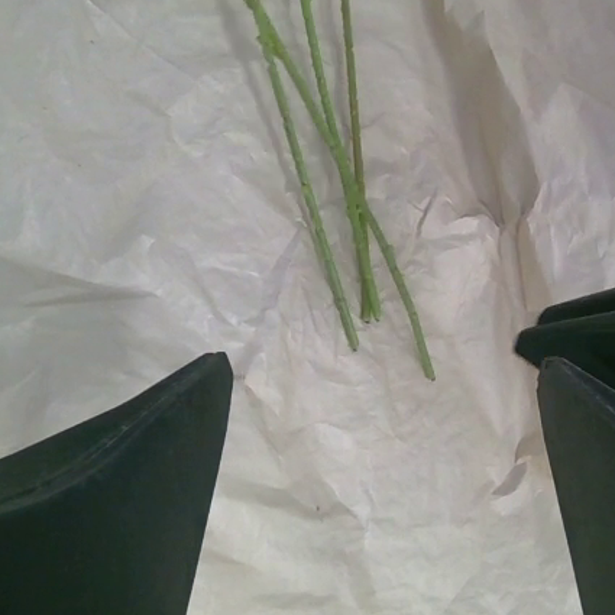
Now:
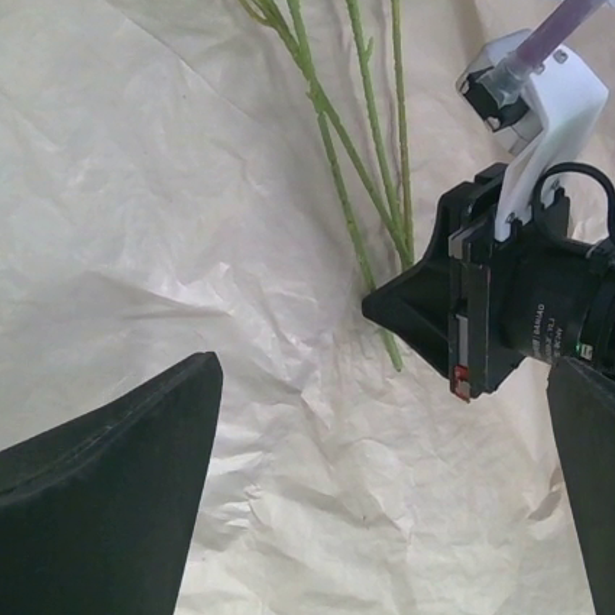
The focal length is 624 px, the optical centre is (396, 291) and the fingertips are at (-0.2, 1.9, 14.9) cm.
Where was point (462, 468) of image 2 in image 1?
[422, 446]
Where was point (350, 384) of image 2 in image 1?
[301, 365]
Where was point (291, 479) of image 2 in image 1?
[234, 476]
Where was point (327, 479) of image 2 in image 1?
[276, 471]
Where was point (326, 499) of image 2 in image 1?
[274, 494]
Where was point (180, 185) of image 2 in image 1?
[90, 147]
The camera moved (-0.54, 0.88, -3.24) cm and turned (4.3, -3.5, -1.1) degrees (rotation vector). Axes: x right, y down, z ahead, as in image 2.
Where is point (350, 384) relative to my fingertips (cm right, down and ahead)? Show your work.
In image 1: (301, 365)
Lens distortion: small
With the camera's turn undone = (301, 365) rotated by (-4.3, 3.5, 1.1) degrees = (337, 411)
Disparity in y = 411 - 384 = 27 px
Pixels from centre = 411 - 291 = 120 px
Depth = (focal length * move down - pixels from centre * move ahead) / disparity = (624 * 0.88 - 120 * (-3.24)) / 27 = (549.12 - (-388.8)) / 27 = 937.92 / 27 = 34.7 cm
Right of the camera = (x - centre x) * depth / focal length = (350 - 396) * 34.7 / 624 = -2.6 cm
Down from the camera = (y - centre y) * depth / focal length = (384 - 291) * 34.7 / 624 = 5.2 cm
From the fingertips = (right, down, depth) - fingertips = (-2.6, 5.2, 34.7) - (-0.2, 1.9, 14.9) = (-2.4, 3.3, 19.8) cm
Would the fingertips close on that exact spot? no
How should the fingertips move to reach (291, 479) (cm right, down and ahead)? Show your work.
In image 1: (234, 476)
Lens distortion: small
With the camera's turn undone = (234, 476) rotated by (-4.3, 3.5, 1.1) degrees = (267, 522)
Disparity in y = 522 - 479 = 43 px
Pixels from centre = 522 - 291 = 231 px
Depth = (focal length * move down - pixels from centre * move ahead) / disparity = (624 * 0.88 - 231 * (-3.24)) / 43 = (549.12 - (-748.44)) / 43 = 1297.56 / 43 = 30.2 cm
Right of the camera = (x - centre x) * depth / focal length = (291 - 396) * 30.2 / 624 = -5.1 cm
Down from the camera = (y - centre y) * depth / focal length = (479 - 291) * 30.2 / 624 = 9.1 cm
From the fingertips = (right, down, depth) - fingertips = (-5.1, 9.1, 30.2) - (-0.2, 1.9, 14.9) = (-4.9, 7.2, 15.3) cm
Would the fingertips close on that exact spot? no
